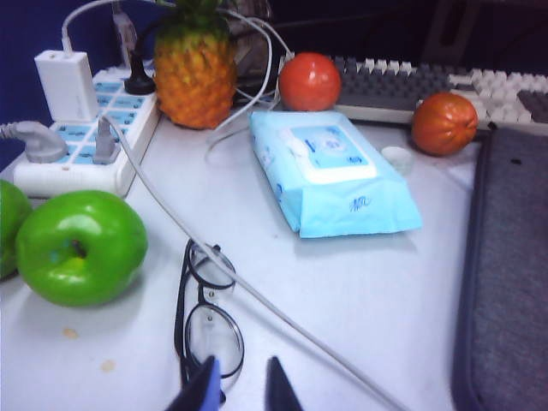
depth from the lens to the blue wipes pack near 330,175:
36.9 centimetres
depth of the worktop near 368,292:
31.6 centimetres
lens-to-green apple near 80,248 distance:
26.3 centimetres
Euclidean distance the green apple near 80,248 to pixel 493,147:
45.0 centimetres
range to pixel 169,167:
43.7 centimetres
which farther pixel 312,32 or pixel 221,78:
pixel 312,32
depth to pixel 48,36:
44.0 centimetres
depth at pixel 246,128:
51.7 centimetres
